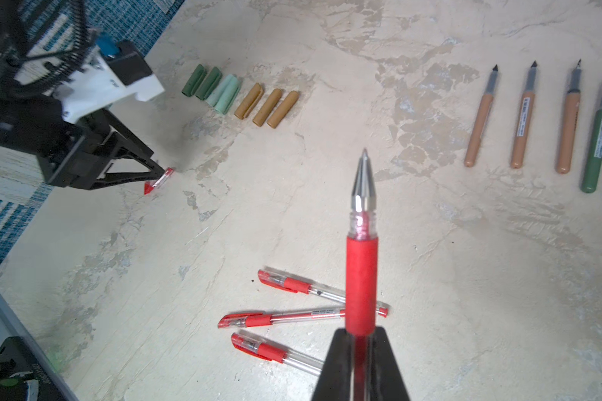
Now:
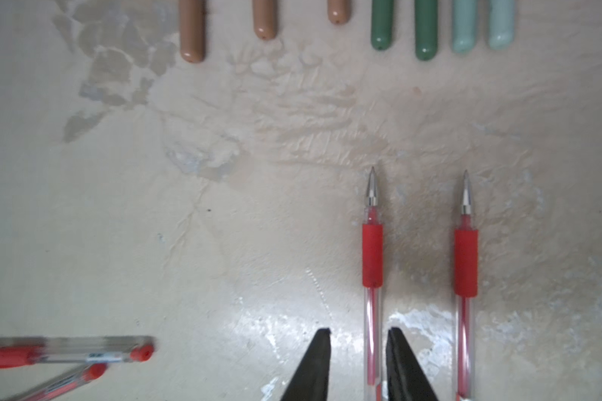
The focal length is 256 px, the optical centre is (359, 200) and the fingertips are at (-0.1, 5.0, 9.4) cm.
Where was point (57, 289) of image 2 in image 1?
[335, 255]
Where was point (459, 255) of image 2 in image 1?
out of view
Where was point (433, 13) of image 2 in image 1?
out of view
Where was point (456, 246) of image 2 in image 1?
out of view
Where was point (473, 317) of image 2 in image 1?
out of view
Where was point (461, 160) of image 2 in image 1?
out of view
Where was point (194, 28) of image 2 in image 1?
[474, 152]
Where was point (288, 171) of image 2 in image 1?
[511, 237]
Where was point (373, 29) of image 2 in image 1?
[584, 181]
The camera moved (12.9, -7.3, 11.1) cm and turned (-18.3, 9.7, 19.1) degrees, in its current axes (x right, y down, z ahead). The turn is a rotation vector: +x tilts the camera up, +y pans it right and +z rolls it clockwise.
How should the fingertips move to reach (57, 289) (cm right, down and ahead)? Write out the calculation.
In image 1: (335, 255)
Lens distortion: small
With the camera's turn undone = (335, 255) rotated by (18.3, -9.7, -19.1) degrees = (298, 186)
Shift in x = 298 − 57 = 241 px
Pixels from centre = 298 − 359 = -61 px
Depth = (focal length × move right − pixels from centre × move ahead) ÷ shift = (256 × 12.9 − (-61) × 11.1) ÷ 241 = (3302.4 − (-677.1)) ÷ 241 = 3979.5 ÷ 241 = 16.5 cm
Right of the camera ≈ -19.5 cm
Down from the camera ≈ 5.4 cm
From the fingertips = (right, down, depth) − fingertips = (-19.5, 5.4, 16.5) − (-0.1, 5.0, 9.4) = (-19.4, 0.4, 7.1) cm
Between the fingers? no
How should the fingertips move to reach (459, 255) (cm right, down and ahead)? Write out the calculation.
In image 1: out of view, so can't triangulate
Depth ≈ 12.0 cm
Right of the camera ≈ 4.7 cm
Down from the camera ≈ 2.4 cm
From the fingertips = (right, down, depth) − fingertips = (4.7, 2.4, 12.0) − (-0.1, 5.0, 9.4) = (4.8, -2.6, 2.6) cm
Between the fingers? no
